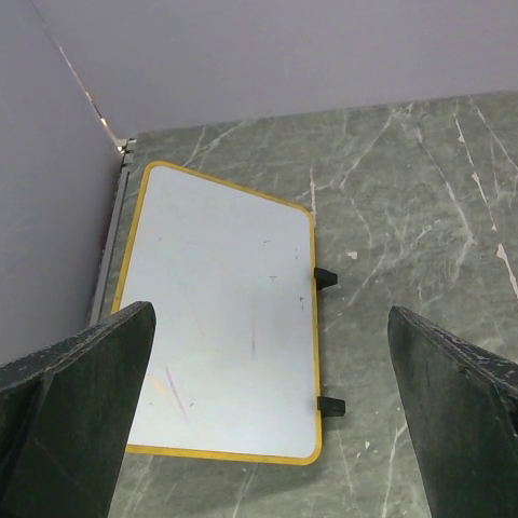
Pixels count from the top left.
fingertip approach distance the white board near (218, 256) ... 0.211 metres
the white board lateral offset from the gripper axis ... Left by 0.063 metres
